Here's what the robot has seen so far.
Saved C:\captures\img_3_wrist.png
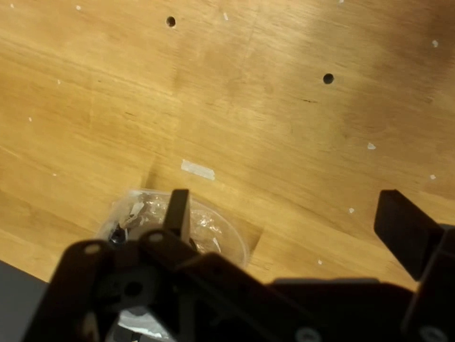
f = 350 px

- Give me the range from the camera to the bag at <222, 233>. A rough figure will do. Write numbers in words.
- Forty-two centimetres
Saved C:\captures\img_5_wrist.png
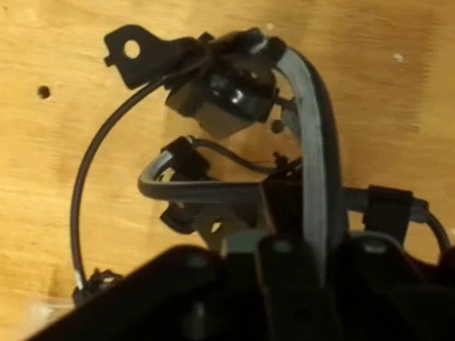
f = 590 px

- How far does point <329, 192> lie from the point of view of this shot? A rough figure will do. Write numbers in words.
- Fifteen centimetres
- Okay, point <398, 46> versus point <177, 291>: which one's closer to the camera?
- Point <177, 291>
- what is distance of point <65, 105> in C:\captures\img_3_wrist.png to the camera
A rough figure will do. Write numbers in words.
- Forty-one centimetres
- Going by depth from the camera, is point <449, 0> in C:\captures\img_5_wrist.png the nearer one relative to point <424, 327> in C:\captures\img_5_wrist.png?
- No
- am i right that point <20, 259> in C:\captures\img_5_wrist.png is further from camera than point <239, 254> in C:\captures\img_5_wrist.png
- Yes
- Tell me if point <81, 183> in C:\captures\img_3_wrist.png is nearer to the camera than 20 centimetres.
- No
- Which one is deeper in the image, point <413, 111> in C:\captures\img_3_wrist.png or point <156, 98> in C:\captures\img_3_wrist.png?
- Point <156, 98> in C:\captures\img_3_wrist.png
